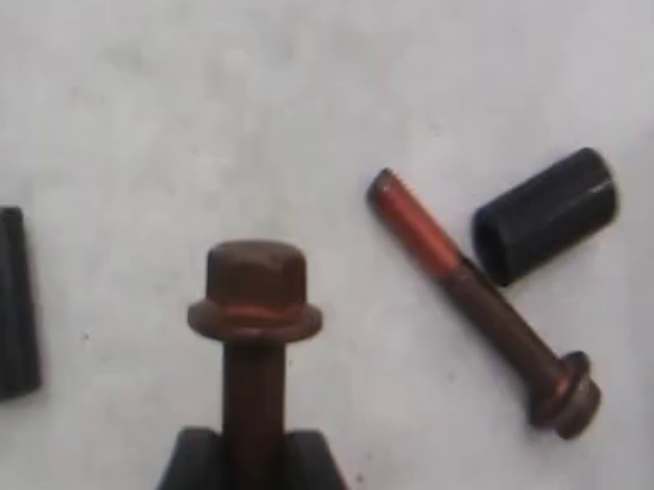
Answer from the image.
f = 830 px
| straight-line distance the bolt seen at (256, 293) to the point at (624, 83) | 5.4 inches. |
| camera range to the bolt seen at (256, 293) | 4.1 inches. |
| range the point at (362, 480) to the point at (357, 283) | 1.9 inches. |
| the point at (357, 283) depth value | 7.8 inches. |
